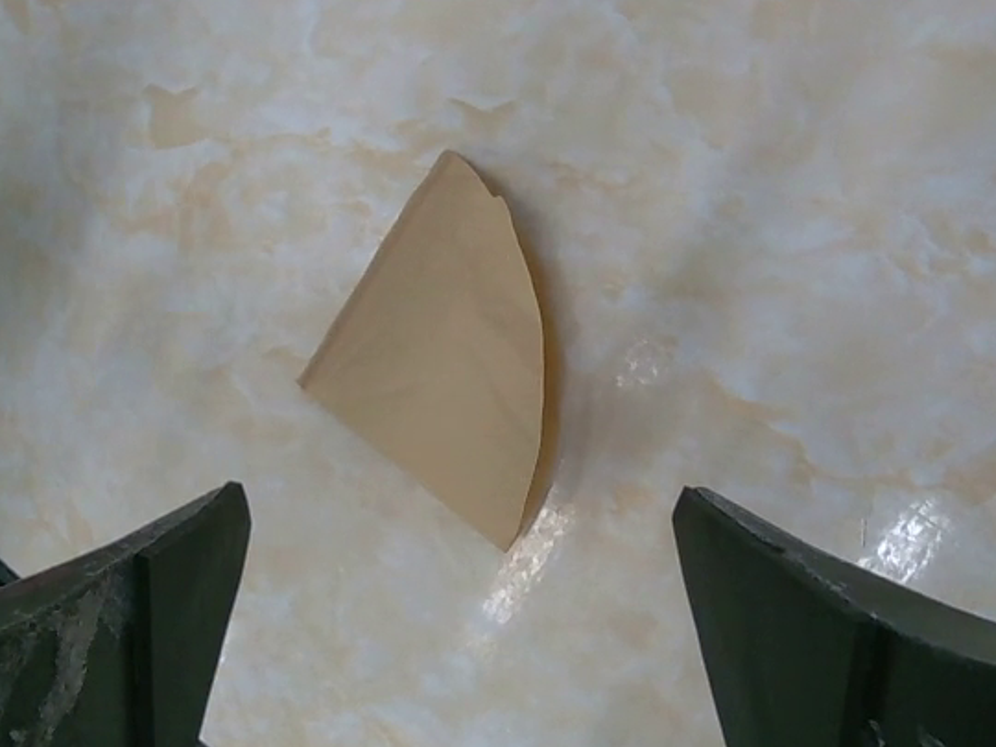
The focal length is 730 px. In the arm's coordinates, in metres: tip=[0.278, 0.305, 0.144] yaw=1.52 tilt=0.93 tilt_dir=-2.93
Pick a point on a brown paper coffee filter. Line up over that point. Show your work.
Brown paper coffee filter: pixel (428, 364)
Spot straight below the gripper: (578, 465)
Offset right in the picture ≈ -0.054 m
Offset up in the picture ≈ 0.037 m
Picture right, in the arm's axes = (cos(yaw), sin(yaw)) = (cos(1.52), sin(1.52)) = (0.051, 0.999)
Picture up, in the arm's axes = (-sin(yaw), cos(yaw)) = (-0.999, 0.051)
Move = offset right × picture right + offset up × picture up = -0.054 × (0.051, 0.999) + 0.037 × (-0.999, 0.051) = (-0.040, -0.052) m
Goal = tip + move = (0.278, 0.305) + (-0.040, -0.052) = (0.238, 0.253) m
Length of the move = √((-0.040)² + (-0.052)²) = 0.066 m
Already lined up (within 0.02 m)? 0.066 ≥ 0.02, so no
